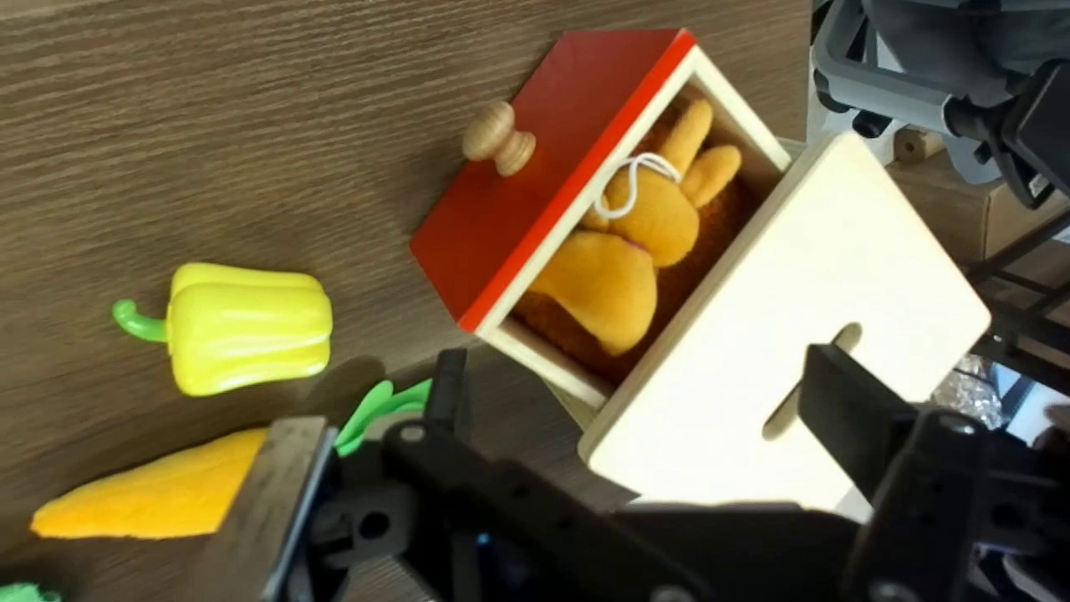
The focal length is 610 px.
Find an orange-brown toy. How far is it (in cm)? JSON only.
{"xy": [614, 280], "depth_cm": 21.2}
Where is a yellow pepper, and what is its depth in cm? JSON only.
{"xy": [252, 329], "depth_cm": 23.0}
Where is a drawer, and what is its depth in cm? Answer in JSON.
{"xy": [543, 168], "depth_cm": 21.8}
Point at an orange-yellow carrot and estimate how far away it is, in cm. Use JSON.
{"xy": [160, 493], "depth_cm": 26.1}
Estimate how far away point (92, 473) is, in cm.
27.6
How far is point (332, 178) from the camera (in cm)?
26.3
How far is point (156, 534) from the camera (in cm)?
26.7
